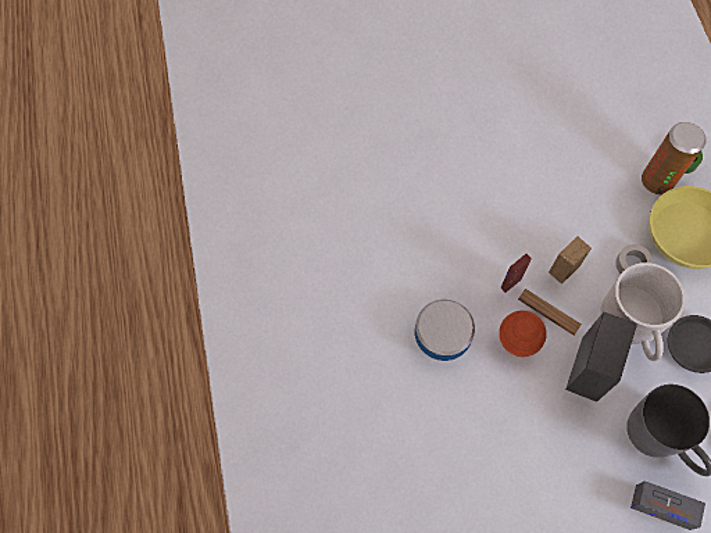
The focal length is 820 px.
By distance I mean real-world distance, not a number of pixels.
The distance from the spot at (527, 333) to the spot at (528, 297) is 0.10 m.
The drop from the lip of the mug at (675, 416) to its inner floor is 0.08 m.
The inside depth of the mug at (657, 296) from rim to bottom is 0.08 m.
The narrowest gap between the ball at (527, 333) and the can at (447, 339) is 0.03 m.
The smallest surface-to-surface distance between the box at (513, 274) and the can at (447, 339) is 0.07 m.
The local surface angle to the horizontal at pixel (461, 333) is 1 degree.
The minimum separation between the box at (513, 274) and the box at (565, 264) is 0.04 m.
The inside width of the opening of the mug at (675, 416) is 0.09 m.
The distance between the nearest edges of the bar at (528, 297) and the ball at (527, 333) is 0.03 m.
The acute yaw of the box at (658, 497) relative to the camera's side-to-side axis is 21 degrees.
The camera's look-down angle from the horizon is 67 degrees.
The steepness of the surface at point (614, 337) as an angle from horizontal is 0 degrees.
